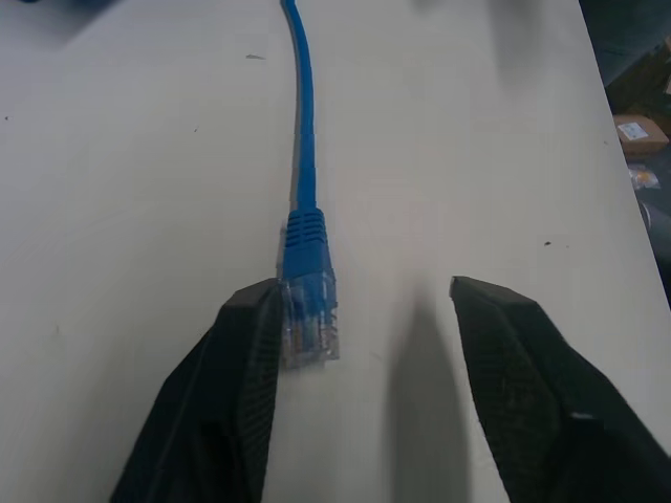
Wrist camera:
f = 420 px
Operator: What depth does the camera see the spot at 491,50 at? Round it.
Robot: Around 0.20 m
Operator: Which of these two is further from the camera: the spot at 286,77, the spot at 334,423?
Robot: The spot at 286,77
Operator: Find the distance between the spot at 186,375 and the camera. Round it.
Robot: Around 0.07 m
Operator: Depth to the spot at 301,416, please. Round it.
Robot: Around 0.09 m
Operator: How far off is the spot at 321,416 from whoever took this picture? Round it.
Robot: Around 0.09 m
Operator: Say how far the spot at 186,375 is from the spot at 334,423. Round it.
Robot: Around 0.04 m
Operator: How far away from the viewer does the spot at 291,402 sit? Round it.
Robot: Around 0.09 m
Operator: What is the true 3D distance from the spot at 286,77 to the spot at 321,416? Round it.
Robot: Around 0.12 m
